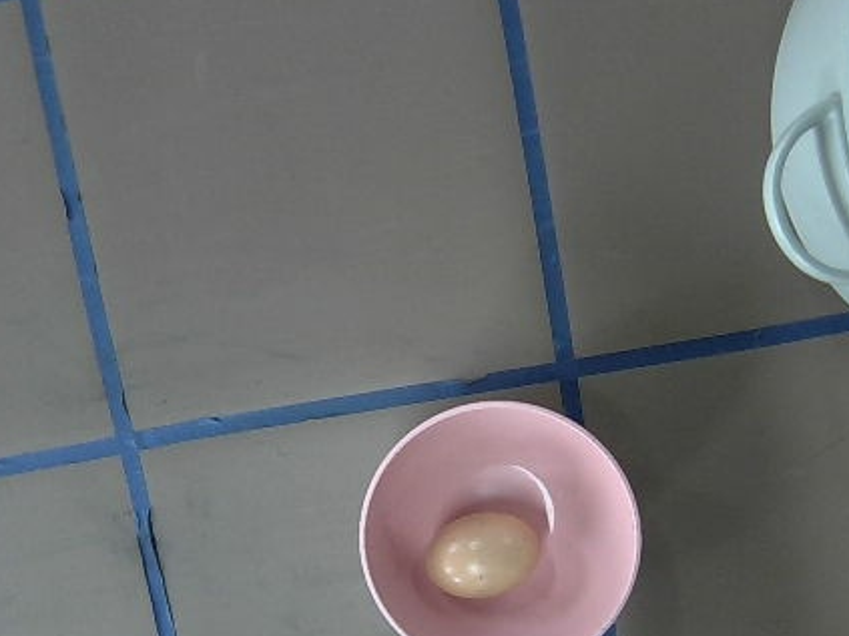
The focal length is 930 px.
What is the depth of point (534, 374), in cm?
48.7
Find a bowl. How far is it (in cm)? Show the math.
Location: (577, 596)
Edges: (360, 538), (641, 538)
Apparent span = 641 − 360 = 281 px
Real span ≈ 13.5 cm
Depth = focal length × real span / apparent span = 930 × 13.5 / 281 = 44.7 cm
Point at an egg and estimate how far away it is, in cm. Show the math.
Location: (484, 554)
Edges: (426, 553), (538, 553)
Apparent span = 538 − 426 = 112 px
Real span ≈ 5.8 cm
Depth = focal length × real span / apparent span = 930 × 5.8 / 112 = 48.2 cm
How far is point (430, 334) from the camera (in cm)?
48.6
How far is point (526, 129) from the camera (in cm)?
46.9
